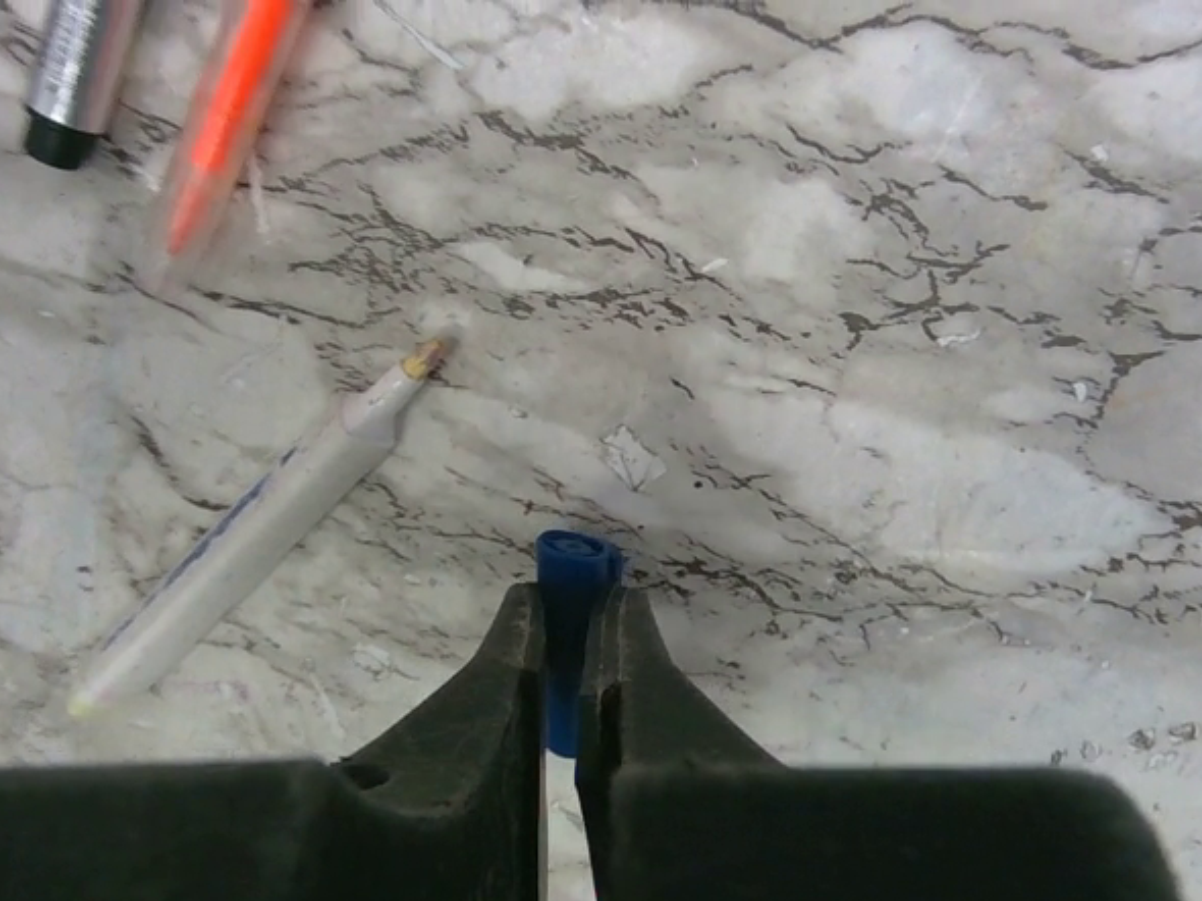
What is the distance between the camera and the blue cap located at column 575, row 559? Use a full sentence.
From the viewpoint of this photo, the blue cap located at column 575, row 559 is 14.1cm away.
Tell me how wide the white pen located at column 331, row 459 is. Use a full sentence.
To grasp the white pen located at column 331, row 459, the gripper must open about 1.3cm.
Guess how far the white pen located at column 331, row 459 is from the lens. Use a full sentence.
The white pen located at column 331, row 459 lies at roughly 14.8cm from the camera.
